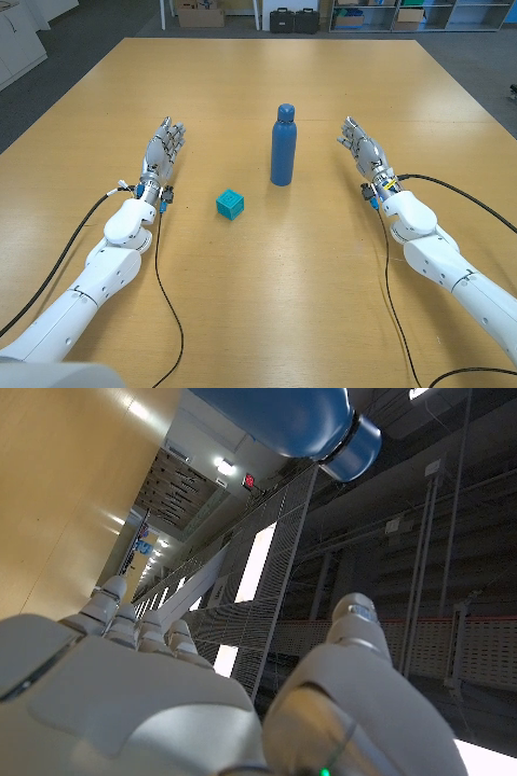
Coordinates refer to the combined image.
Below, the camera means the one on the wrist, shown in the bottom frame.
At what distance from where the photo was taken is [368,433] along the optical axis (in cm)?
22.0

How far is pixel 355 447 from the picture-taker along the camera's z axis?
0.714 feet

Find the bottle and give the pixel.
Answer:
(280, 411)

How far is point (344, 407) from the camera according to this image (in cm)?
19.6

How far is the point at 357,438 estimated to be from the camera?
0.709 ft
